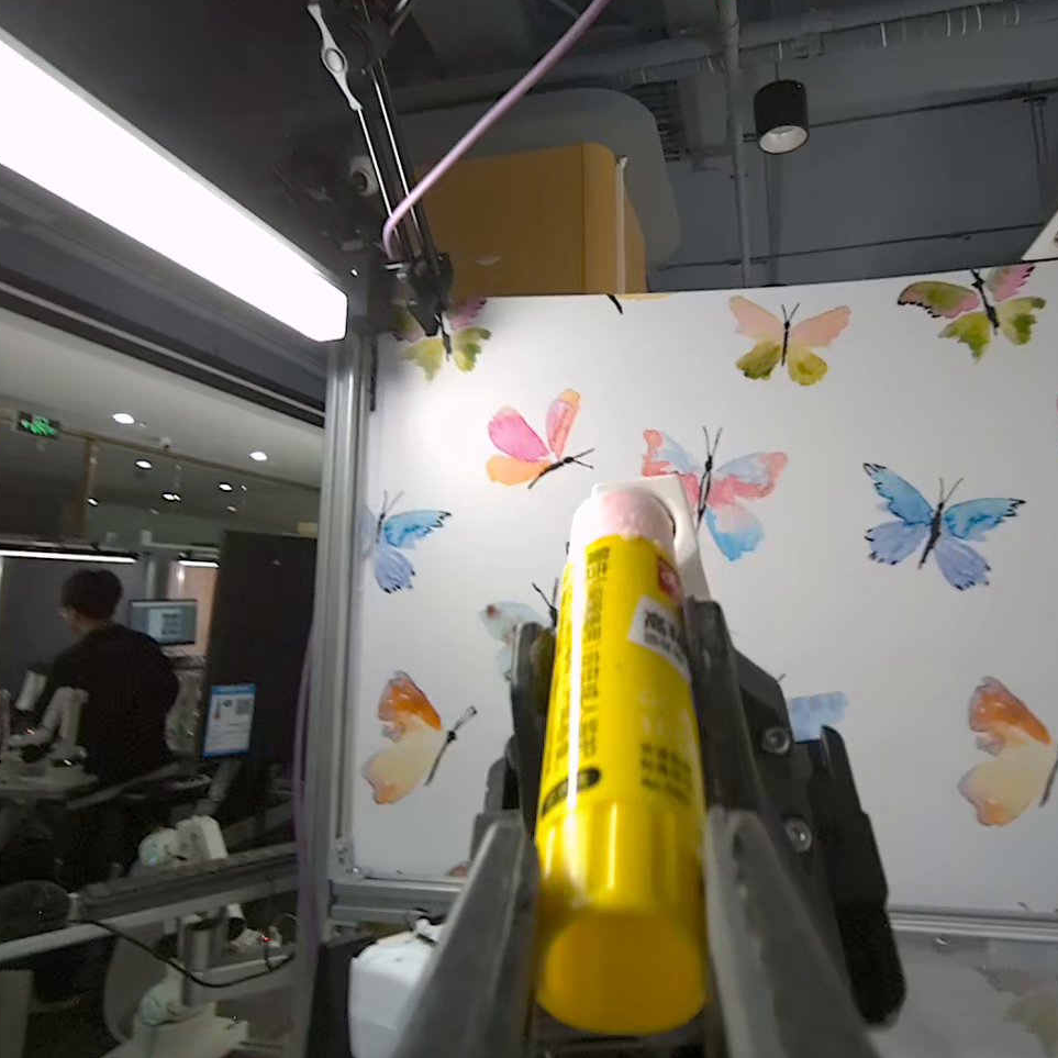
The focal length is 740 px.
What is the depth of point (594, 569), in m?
0.141
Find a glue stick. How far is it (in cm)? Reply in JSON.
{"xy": [616, 831], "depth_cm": 9.4}
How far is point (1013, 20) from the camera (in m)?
2.209
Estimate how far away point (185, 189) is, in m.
0.526
